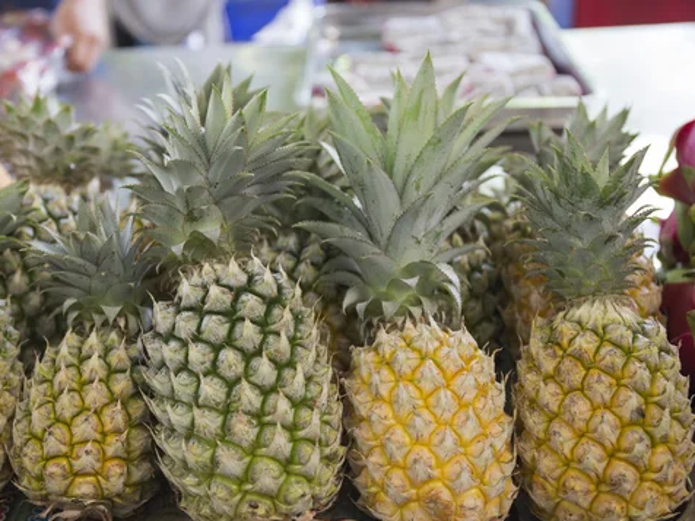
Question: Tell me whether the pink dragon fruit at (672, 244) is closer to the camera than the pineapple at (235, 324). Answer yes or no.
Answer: No.

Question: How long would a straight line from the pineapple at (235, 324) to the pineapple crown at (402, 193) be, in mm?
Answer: 135 mm.

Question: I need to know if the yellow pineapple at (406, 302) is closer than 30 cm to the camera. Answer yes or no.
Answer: No.

